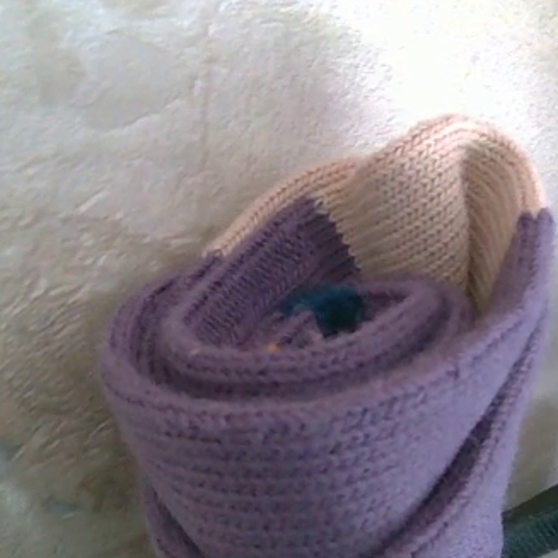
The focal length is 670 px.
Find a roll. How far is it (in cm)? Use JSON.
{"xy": [318, 427], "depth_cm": 5.8}
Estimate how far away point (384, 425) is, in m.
0.06
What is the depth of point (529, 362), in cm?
8.2
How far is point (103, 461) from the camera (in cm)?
9.8
